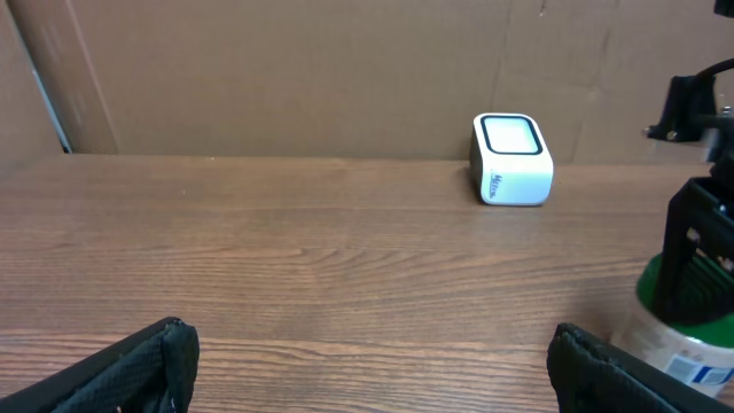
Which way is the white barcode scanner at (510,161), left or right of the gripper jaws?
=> Right
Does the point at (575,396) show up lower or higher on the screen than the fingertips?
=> Lower
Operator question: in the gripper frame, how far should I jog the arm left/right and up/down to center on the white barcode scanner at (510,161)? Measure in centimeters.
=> Right: 18.1 centimeters and down: 8.3 centimeters
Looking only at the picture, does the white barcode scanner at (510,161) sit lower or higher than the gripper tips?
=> Higher
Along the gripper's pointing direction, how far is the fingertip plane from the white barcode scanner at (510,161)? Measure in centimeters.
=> 37.9 centimeters
